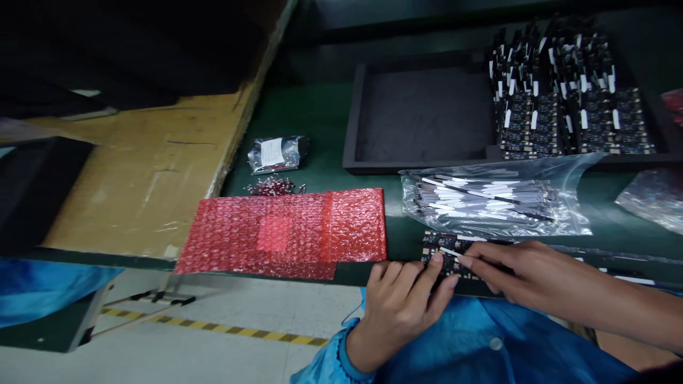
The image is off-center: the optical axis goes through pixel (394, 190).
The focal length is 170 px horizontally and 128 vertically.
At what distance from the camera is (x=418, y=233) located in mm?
246

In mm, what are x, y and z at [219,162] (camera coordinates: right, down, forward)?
(-329, -71, 313)

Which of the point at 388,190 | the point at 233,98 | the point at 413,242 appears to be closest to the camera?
the point at 413,242

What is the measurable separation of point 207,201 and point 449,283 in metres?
0.383

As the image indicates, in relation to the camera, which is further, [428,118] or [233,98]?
[233,98]

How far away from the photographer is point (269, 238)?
272 millimetres

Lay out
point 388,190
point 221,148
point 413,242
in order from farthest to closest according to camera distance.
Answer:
point 221,148 > point 388,190 > point 413,242

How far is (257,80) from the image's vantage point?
365mm

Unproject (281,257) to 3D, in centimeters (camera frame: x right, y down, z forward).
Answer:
(-17.7, 14.0, 26.1)

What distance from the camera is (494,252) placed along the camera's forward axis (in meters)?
0.177

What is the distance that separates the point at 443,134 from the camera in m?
0.271

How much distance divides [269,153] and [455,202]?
34.0 cm

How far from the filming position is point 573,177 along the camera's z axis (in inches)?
8.96

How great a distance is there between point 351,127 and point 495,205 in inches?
10.76

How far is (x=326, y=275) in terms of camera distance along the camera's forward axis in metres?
0.245

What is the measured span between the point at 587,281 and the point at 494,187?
0.505ft

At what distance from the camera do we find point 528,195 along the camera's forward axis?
0.238 m

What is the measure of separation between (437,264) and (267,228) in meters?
0.274

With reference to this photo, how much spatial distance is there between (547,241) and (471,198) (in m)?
0.120

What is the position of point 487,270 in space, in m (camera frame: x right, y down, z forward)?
(0.101, 0.115, 0.180)

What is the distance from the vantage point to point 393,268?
0.674 feet

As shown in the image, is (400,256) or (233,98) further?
(233,98)
